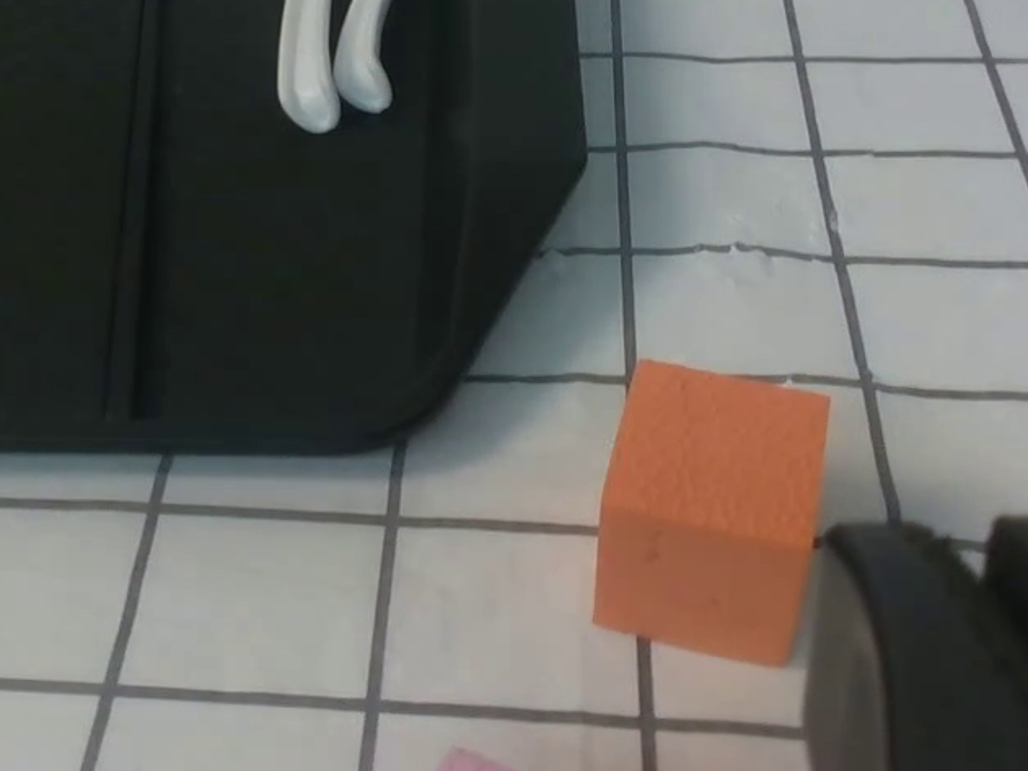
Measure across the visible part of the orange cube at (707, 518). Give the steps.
Real size ≈ 4.7 cm
Edge pixels: (683, 645), (735, 378)
Size in pixels = √((735 - 683)² + (645 - 378)²) = 272 px
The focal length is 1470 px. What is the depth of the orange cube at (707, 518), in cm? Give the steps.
Depth = focal length × real size / size in pixels = 1470 × 4.7 / 272 = 25.4 cm
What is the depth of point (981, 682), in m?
0.091
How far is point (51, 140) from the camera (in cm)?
37.7
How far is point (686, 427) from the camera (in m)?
0.247
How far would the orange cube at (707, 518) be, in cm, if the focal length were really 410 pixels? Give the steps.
Depth = focal length × real size / size in pixels = 410 × 4.7 / 272 = 7.1 cm
